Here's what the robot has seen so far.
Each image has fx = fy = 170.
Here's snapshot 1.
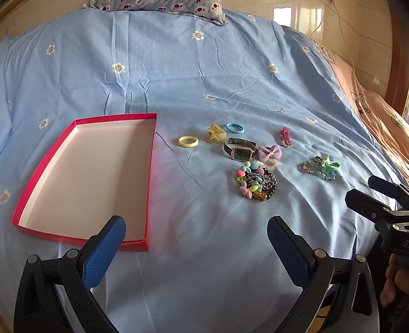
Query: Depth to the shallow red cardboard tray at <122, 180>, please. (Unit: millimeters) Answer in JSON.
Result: {"answer_mm": 229}
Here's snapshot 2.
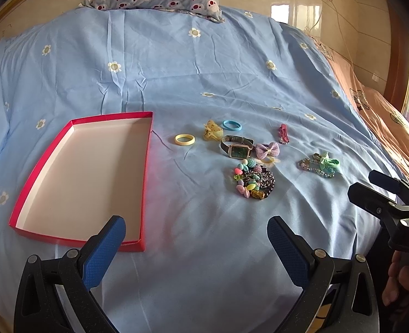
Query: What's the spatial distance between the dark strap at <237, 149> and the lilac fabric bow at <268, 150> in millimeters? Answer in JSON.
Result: {"answer_mm": 58}
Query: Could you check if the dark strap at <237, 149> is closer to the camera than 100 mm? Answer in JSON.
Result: {"answer": false}
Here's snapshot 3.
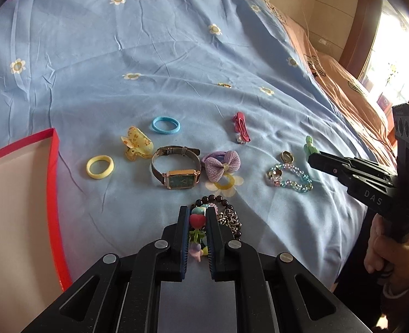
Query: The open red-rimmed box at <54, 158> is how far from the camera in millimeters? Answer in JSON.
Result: {"answer_mm": 154}
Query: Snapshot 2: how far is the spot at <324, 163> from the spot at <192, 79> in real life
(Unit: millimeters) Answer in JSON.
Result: {"answer_mm": 471}
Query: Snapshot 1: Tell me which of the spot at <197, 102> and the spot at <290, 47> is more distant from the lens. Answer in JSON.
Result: {"answer": "spot at <290, 47>"}
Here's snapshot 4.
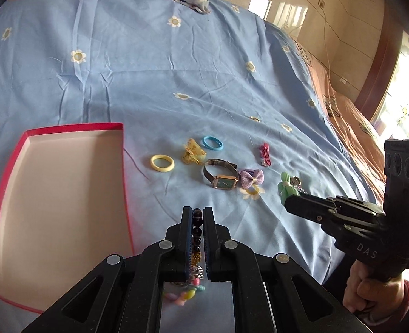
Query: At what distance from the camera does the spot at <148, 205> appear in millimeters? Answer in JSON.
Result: {"answer_mm": 209}
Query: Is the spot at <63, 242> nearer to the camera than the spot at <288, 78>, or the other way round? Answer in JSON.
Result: {"answer": "spot at <63, 242>"}
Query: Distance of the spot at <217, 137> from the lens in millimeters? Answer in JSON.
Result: {"answer_mm": 348}
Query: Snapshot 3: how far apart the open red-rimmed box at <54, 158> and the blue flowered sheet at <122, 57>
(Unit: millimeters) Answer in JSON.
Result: {"answer_mm": 317}
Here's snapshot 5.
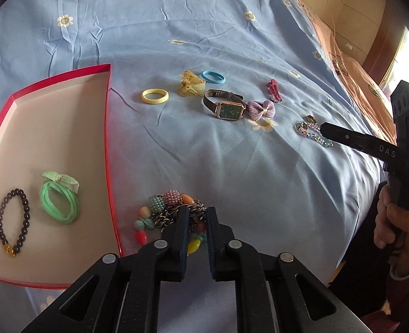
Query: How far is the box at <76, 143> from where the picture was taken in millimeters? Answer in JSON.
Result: {"answer_mm": 146}
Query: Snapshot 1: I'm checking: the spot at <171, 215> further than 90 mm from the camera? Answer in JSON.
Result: {"answer": true}
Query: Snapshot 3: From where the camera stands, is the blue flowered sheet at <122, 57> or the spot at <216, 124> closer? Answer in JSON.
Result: {"answer": "spot at <216, 124>"}
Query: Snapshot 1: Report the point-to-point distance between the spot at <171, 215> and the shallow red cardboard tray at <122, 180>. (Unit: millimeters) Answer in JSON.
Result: {"answer_mm": 97}
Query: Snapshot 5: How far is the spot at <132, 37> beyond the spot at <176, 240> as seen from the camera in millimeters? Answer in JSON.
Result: {"answer_mm": 232}
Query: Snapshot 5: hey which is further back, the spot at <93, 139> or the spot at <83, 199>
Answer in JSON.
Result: {"answer": "spot at <93, 139>"}
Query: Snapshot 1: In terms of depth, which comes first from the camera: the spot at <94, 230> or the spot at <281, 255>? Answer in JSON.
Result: {"answer": "spot at <281, 255>"}
